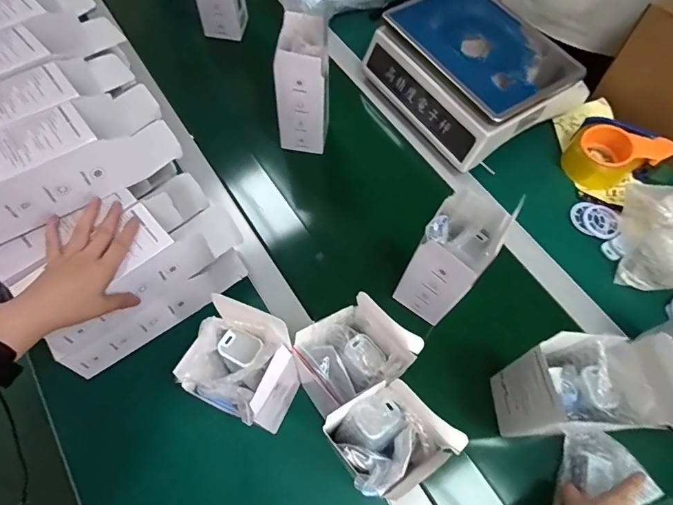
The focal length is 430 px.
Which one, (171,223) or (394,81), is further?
(394,81)

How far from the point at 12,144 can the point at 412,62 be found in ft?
1.844

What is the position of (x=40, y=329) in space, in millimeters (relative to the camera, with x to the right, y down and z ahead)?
(-278, 73, 401)

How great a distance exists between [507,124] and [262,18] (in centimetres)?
52.0

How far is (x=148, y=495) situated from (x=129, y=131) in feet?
1.479

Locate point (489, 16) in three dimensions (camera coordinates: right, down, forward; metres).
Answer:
(0.241, -0.371, 0.678)

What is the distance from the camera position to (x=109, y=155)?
1.595ft

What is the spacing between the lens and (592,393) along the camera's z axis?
15.75 inches

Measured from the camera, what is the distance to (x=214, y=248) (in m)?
0.555

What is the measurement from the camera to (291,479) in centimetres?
52.6

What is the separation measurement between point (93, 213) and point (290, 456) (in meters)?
0.372

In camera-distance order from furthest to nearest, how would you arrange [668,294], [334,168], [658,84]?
[334,168], [658,84], [668,294]

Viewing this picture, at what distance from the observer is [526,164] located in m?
0.768

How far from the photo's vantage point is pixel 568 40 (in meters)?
0.825

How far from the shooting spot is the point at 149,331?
55.6 cm

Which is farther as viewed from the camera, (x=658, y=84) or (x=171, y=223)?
(x=658, y=84)

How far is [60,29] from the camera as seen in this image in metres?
0.577

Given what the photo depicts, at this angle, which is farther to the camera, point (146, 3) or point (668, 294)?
point (146, 3)

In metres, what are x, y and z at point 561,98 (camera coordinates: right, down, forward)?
(0.352, -0.241, 0.672)

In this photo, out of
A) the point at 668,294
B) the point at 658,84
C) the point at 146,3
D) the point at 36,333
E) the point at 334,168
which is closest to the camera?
the point at 36,333

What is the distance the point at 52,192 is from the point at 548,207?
72.8 cm

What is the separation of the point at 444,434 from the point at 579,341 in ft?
0.608

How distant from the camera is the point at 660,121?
2.288 feet
